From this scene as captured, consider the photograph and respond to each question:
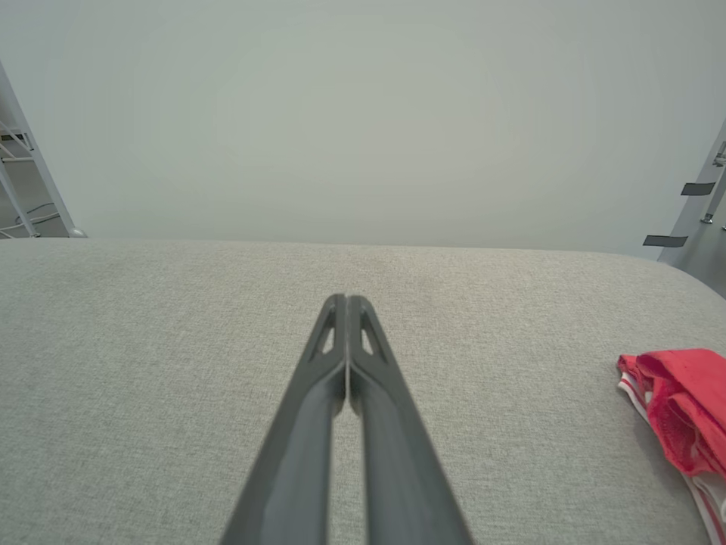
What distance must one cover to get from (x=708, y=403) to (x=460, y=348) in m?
0.154

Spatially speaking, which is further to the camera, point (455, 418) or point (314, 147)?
point (314, 147)

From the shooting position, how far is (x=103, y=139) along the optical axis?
26.08 inches

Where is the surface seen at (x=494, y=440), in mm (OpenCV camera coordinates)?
(86, 110, 251)

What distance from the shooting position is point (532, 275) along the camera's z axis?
426mm

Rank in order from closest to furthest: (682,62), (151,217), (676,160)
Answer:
(682,62) → (676,160) → (151,217)

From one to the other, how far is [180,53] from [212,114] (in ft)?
0.329

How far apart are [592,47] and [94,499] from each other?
2.349ft

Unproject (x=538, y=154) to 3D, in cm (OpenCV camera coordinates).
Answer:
(27.3, -18.6, 60.1)

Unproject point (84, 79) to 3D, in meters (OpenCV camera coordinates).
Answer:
(-0.487, -0.340, 0.599)

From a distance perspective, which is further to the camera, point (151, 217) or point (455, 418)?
point (151, 217)

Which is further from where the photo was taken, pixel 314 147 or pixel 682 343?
pixel 314 147

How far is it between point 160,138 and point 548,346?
690 millimetres

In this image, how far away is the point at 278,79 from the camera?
572 mm

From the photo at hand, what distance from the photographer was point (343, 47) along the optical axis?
0.539 metres

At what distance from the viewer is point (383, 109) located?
1.915ft

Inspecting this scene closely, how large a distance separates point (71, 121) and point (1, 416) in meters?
0.628

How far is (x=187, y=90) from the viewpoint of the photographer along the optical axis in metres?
0.594

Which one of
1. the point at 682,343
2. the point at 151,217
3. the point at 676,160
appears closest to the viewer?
the point at 682,343

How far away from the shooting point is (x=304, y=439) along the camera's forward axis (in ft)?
0.212

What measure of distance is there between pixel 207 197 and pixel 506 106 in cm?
54.7

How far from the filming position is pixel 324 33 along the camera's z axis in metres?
0.530

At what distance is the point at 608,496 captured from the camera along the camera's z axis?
0.224 meters
